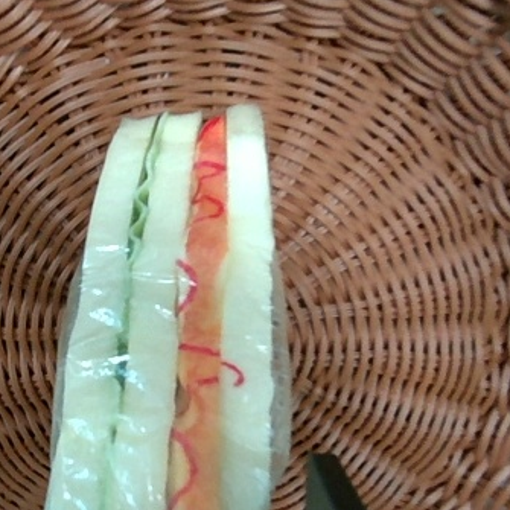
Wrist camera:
Relative to the end effector, the basket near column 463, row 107 falls on the right.
The basket has a depth from the camera of 0.19 metres.
Measured in the wrist cam image, the basket's vertical distance from the end effector's aim line is 0.10 metres up.
